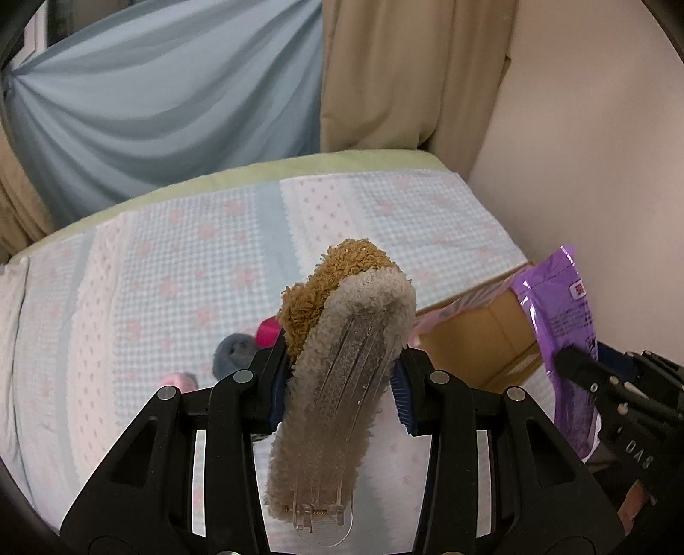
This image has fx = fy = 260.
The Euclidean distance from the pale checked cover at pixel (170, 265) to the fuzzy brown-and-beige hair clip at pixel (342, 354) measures 0.537 meters.
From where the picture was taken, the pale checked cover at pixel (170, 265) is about 0.473 meters away.
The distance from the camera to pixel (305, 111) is 0.790 meters.
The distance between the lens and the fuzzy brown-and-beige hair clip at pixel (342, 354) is 0.071 meters.
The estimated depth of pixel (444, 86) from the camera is 0.601 meters.
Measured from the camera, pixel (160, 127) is 0.613 meters away.
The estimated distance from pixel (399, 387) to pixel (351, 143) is 0.781 meters.
